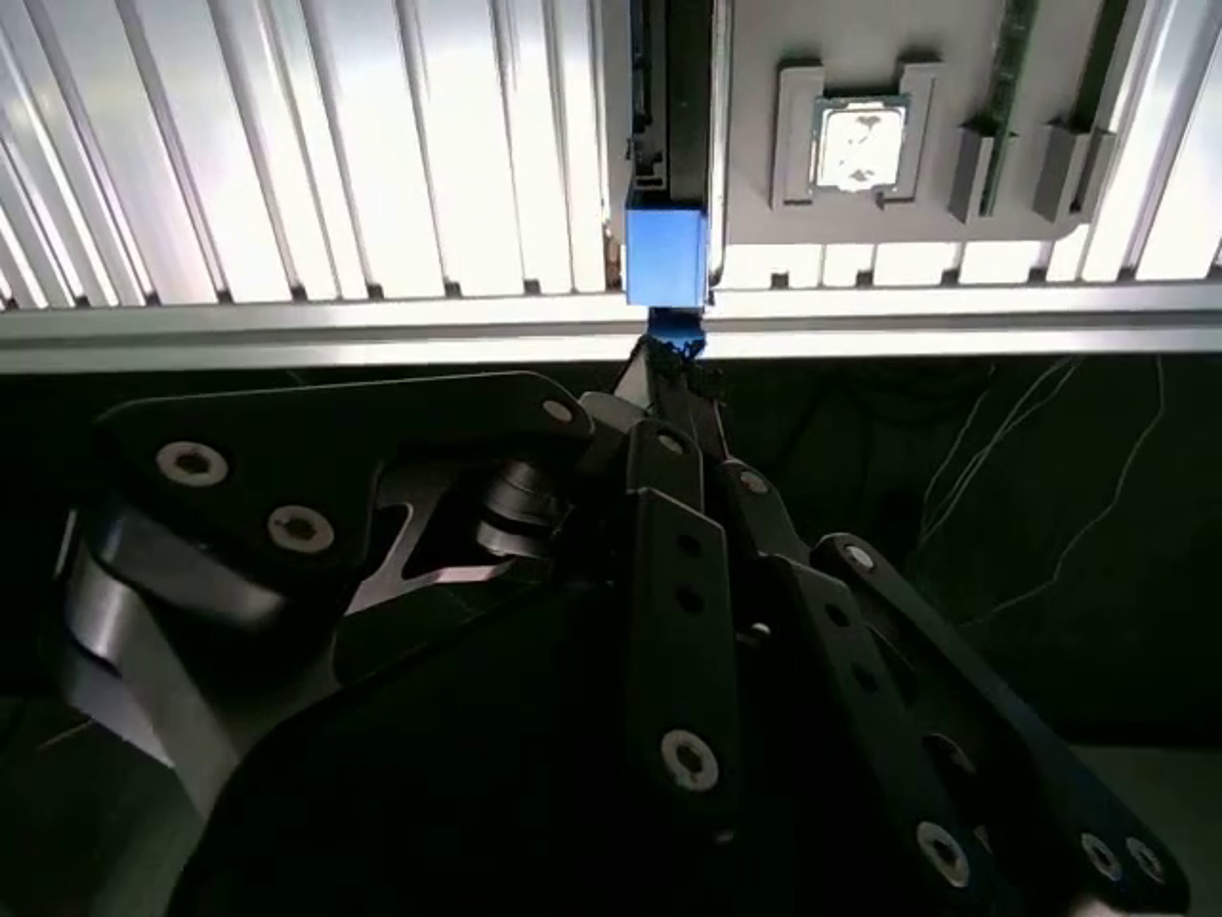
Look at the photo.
Input: Measured side to side, is the processor chip larger than 2 cm? Write 1 for yes and 0 for no.
Output: 1
